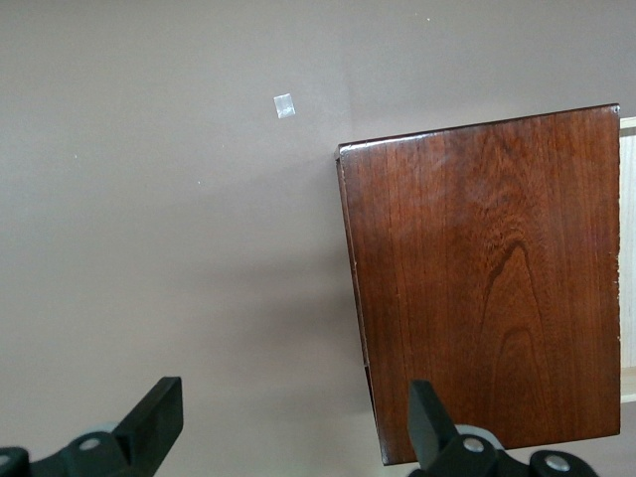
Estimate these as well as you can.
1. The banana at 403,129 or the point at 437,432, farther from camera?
Banana not found
